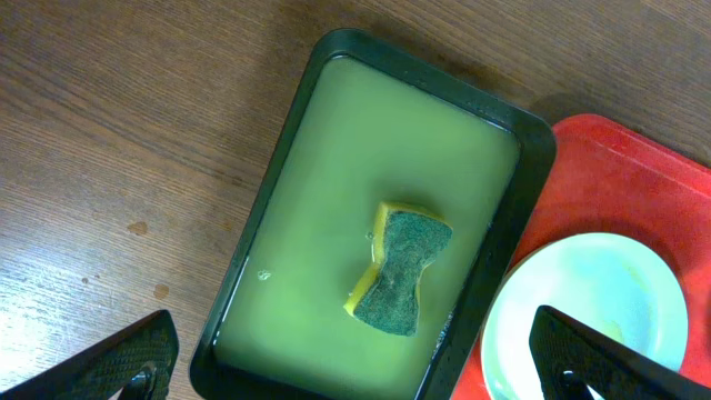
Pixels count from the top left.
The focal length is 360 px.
Q1. The yellow-green sponge at (402,270) sits on which side of the fingers, left or right? Reply in plain English.
A1. Looks like right.

Q2. left or right to line up w/ the dark green tray at (300,178)? Reply in plain English.
A2. Easy: left.

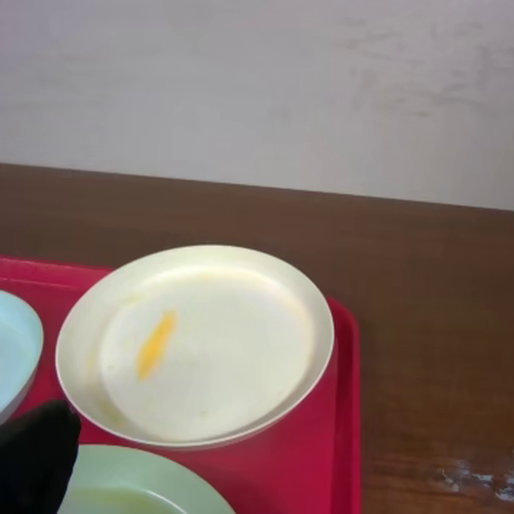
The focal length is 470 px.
Q3. The white-cream plate at (202,343) sits on which side of the fingers, left or right? Reply in plain English.
A3. Looks like left.

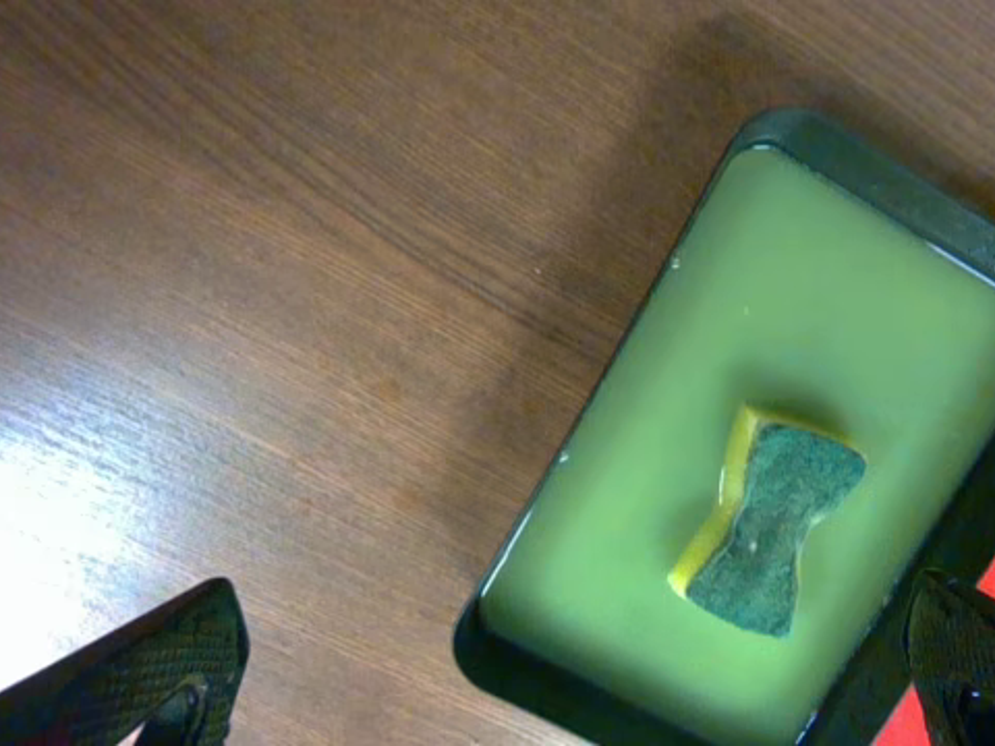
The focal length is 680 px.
Q4. The dark green tray at (848,311) sits on which side of the fingers, left or right? Reply in plain English.
A4. Looks like right.

